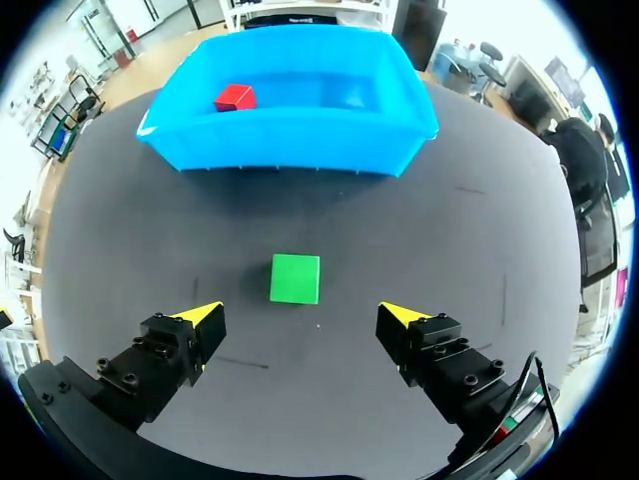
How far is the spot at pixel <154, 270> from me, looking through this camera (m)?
0.161 meters
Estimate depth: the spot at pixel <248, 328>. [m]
0.147 meters
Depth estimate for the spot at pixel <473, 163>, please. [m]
0.179 meters
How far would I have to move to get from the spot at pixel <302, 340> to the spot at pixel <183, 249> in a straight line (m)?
0.127 meters
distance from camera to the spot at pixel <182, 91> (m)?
0.150 meters
